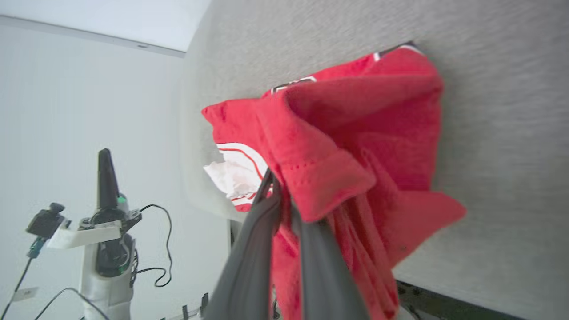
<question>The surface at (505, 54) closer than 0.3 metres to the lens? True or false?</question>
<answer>true</answer>
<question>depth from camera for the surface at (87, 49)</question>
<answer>roughly 0.848 metres</answer>
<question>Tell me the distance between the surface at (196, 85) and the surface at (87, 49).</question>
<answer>roughly 0.701 metres</answer>
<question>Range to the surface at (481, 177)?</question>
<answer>roughly 0.120 metres</answer>
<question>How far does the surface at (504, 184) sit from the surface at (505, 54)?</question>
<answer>roughly 0.068 metres</answer>
